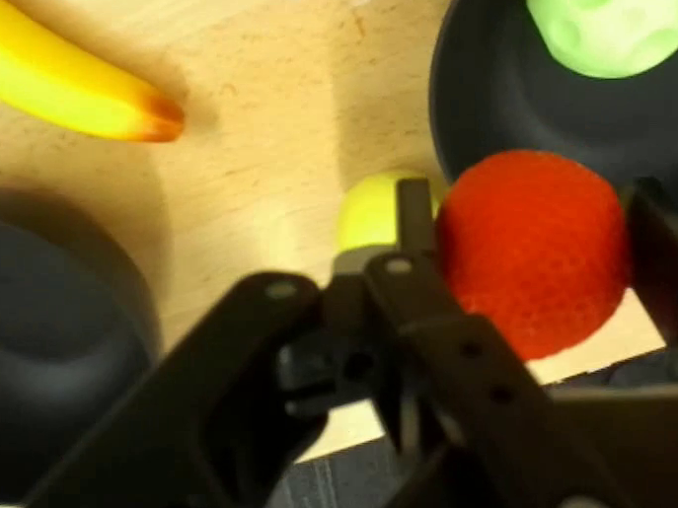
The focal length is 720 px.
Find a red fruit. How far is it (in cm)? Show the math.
Location: (530, 223)
Edges: (458, 179), (613, 311)
Apparent size = √((613 − 458)² + (311 − 179)²) = 204 px
Physical size ≈ 4.3 cm
Distance = focal length × physical size ÷ apparent size = 720 × 4.3 ÷ 204 = 15.2 cm
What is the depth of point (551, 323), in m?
0.147
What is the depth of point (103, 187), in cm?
35.7
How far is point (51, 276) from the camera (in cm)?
37.8
